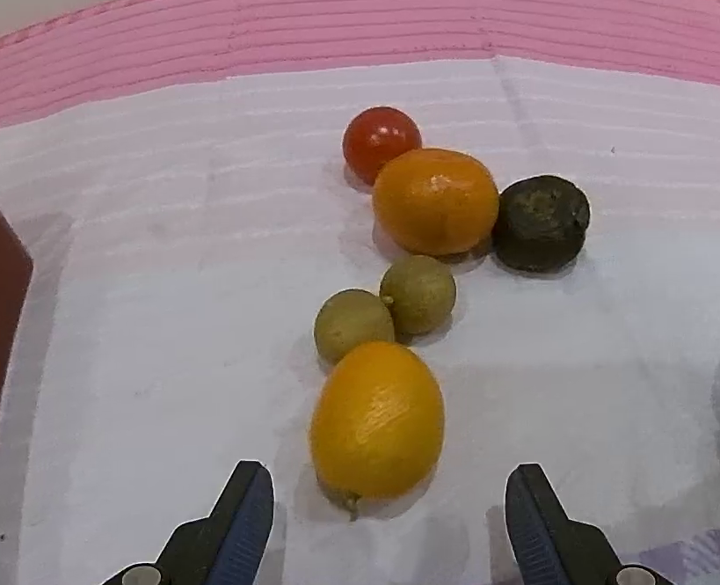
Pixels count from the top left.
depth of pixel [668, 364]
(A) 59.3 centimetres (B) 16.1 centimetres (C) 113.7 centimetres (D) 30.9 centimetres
(B) 16.1 centimetres
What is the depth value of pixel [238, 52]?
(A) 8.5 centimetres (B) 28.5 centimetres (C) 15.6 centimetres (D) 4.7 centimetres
(B) 28.5 centimetres
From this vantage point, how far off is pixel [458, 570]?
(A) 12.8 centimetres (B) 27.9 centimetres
(A) 12.8 centimetres
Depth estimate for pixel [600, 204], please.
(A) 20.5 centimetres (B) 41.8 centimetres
(A) 20.5 centimetres
